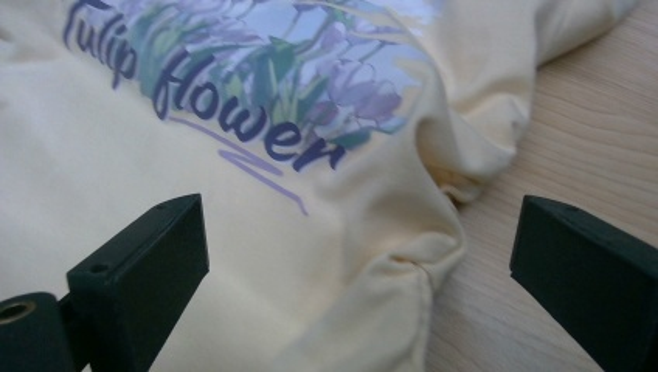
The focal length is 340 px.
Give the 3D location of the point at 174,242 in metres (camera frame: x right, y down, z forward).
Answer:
(-0.034, 0.013, 0.075)

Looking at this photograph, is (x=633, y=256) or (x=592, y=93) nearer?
(x=633, y=256)

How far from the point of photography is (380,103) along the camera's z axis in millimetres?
123

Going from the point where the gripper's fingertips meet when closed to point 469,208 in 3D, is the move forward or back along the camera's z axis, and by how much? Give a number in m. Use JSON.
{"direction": "forward", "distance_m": 0.034}

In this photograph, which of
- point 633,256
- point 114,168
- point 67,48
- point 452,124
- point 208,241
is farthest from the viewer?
point 67,48

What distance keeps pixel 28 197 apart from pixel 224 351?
129mm

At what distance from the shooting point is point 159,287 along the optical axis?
70 mm

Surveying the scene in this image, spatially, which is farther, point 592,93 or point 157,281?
point 592,93

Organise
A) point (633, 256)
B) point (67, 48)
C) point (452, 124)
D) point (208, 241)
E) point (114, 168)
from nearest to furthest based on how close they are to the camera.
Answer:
1. point (633, 256)
2. point (452, 124)
3. point (208, 241)
4. point (114, 168)
5. point (67, 48)

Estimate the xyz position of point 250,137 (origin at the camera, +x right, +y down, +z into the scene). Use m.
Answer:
(-0.037, -0.023, 0.161)

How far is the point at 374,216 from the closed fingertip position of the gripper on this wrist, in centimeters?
1.8

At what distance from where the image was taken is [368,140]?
125mm

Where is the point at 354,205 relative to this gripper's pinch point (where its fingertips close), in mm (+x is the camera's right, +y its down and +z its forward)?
(1, 1, 18)

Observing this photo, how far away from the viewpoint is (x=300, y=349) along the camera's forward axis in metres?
0.121

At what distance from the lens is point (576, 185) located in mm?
147

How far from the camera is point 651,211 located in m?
0.139

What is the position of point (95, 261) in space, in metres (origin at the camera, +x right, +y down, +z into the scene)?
(-0.042, 0.014, 0.061)

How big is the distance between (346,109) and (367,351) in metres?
0.087

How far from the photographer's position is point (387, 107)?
4.79 inches

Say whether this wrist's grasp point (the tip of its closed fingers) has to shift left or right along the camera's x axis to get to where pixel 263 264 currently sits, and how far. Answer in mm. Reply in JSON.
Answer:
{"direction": "left", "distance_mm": 36}

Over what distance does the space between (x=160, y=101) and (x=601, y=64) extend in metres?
0.236

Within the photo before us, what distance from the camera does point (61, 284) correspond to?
14.4cm

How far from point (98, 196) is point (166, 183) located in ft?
0.113

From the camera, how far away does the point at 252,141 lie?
0.161m

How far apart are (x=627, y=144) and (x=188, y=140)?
21.1cm

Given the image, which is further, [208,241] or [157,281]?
[208,241]

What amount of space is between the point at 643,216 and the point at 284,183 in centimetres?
15.1
